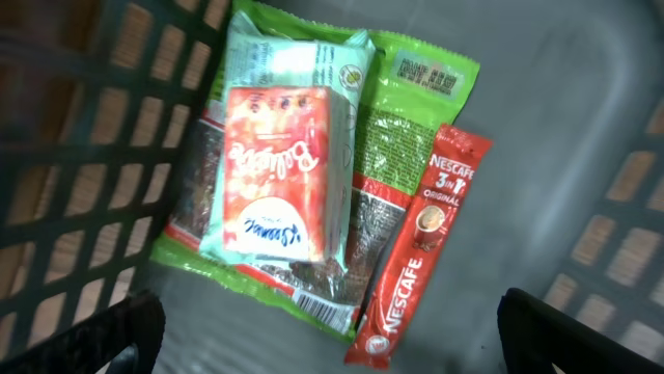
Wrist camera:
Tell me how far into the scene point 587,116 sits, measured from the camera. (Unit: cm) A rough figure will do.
18 centimetres
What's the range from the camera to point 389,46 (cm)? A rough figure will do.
18 centimetres
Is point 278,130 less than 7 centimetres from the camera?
Nope
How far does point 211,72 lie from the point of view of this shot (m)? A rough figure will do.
0.20 metres
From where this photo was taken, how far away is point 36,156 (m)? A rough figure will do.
0.13 metres
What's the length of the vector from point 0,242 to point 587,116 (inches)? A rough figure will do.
11 inches
